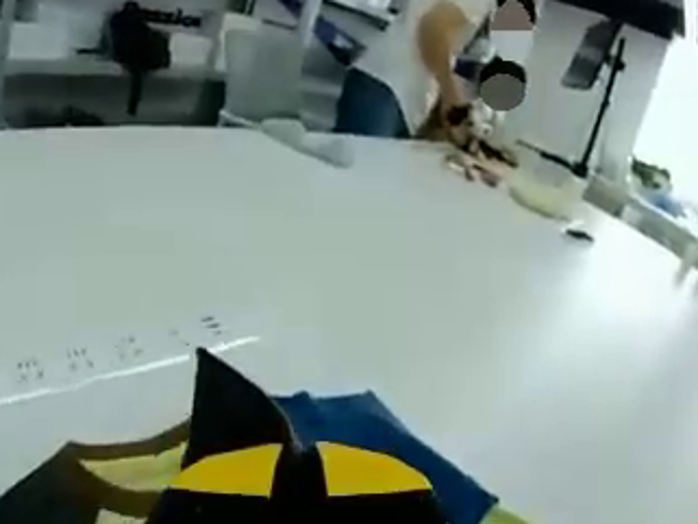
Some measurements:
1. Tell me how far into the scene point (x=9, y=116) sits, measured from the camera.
5.6 feet
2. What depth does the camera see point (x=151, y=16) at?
7.0 feet
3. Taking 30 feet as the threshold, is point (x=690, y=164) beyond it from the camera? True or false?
False
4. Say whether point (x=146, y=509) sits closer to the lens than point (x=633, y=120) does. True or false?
True
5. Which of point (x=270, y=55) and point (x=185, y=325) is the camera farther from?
Point (x=270, y=55)
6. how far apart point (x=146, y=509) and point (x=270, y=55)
7.0 feet
